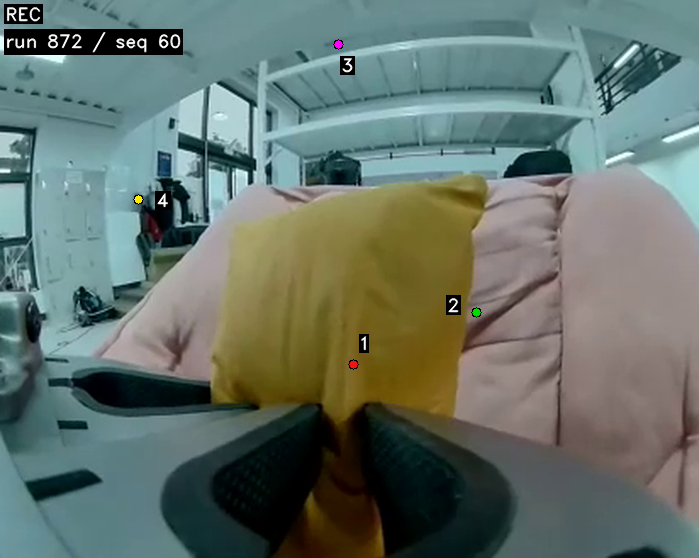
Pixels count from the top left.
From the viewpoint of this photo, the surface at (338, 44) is 2545 mm away.
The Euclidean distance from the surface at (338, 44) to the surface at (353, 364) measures 3834 mm.
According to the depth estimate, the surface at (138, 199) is 3318 mm from the camera.
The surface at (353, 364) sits 104 mm from the camera.
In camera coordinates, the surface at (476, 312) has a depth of 272 mm.
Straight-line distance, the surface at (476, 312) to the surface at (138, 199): 4825 mm.
